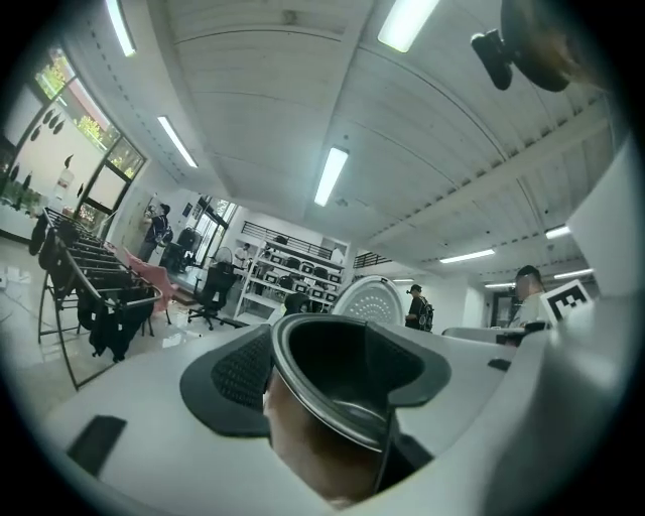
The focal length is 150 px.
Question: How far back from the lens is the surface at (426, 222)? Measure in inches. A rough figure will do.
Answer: 90 inches

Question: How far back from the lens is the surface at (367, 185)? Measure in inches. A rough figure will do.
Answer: 87 inches

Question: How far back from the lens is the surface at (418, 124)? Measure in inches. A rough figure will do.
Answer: 42 inches

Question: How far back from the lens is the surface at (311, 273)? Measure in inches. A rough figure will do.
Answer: 127 inches

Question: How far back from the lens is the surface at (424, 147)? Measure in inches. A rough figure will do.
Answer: 51 inches

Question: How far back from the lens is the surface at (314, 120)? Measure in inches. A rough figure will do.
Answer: 54 inches

